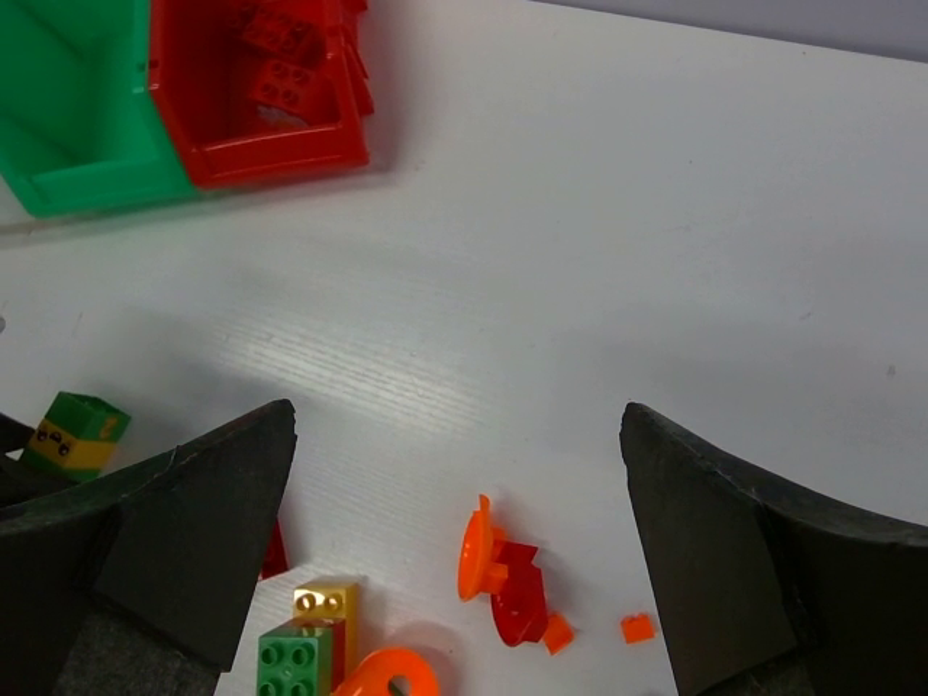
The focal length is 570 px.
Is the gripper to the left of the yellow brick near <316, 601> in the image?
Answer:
no
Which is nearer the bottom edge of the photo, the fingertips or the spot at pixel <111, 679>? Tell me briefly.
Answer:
The spot at pixel <111, 679> is nearer the bottom of the photo than the fingertips.
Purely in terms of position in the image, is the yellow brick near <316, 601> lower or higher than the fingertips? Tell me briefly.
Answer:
In the image, the yellow brick near <316, 601> appears lower than the fingertips.
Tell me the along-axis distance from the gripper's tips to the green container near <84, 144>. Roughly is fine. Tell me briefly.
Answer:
Around 12 inches forward.
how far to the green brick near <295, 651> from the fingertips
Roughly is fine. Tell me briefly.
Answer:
Around 8 inches, I'd say.
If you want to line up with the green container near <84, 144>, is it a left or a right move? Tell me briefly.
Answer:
Should be left.
